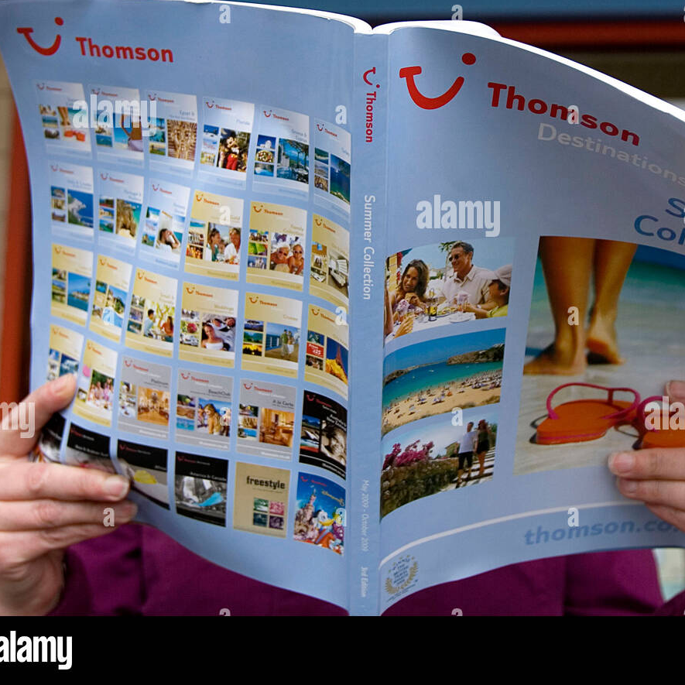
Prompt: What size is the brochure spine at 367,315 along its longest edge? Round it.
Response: Around 29 cm

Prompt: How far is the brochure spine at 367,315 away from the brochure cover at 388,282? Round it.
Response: Around 2 cm

